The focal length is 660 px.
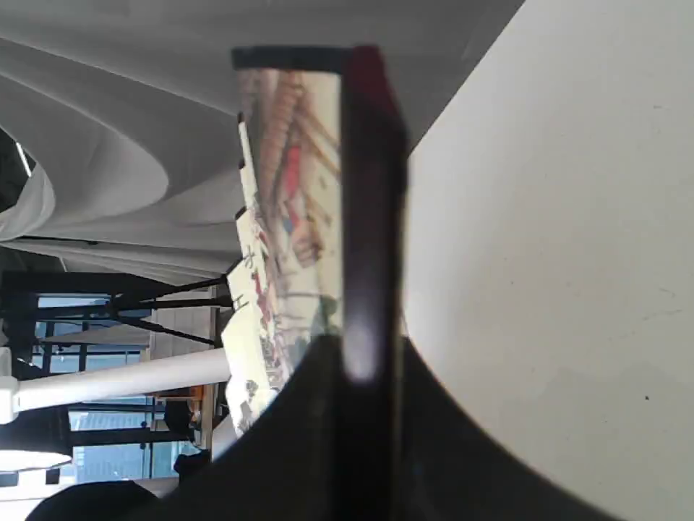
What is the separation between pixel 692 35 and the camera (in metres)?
0.258

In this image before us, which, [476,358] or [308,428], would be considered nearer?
[308,428]

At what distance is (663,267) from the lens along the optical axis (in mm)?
263

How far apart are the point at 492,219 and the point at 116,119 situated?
6.122ft

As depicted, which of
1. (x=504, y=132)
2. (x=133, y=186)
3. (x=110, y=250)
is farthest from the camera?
(x=110, y=250)

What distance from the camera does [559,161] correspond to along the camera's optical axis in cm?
34.3

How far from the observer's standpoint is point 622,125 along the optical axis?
0.967 ft

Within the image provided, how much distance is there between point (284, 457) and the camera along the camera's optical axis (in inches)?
2.98

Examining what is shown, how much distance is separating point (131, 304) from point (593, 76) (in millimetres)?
2969

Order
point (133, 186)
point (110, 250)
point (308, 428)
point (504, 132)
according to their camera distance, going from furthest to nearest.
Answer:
point (110, 250) → point (133, 186) → point (504, 132) → point (308, 428)

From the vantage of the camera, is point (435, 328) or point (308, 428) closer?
point (308, 428)

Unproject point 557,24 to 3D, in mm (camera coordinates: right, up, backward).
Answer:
(117, 131, -357)

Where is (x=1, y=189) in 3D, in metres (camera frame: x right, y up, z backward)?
(-2.370, 0.487, -4.514)

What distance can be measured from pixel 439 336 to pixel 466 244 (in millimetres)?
80

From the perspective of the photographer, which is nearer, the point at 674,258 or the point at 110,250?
the point at 674,258

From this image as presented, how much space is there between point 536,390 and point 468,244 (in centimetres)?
12.3

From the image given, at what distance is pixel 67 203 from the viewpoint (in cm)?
262.5

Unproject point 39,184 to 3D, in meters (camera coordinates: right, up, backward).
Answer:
(-1.170, 0.289, -2.501)

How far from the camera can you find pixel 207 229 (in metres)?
2.775

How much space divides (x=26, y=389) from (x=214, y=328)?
275.1 centimetres

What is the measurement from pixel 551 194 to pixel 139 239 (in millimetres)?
2749

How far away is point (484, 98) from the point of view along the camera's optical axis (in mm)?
433

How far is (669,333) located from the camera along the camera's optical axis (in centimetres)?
25.9
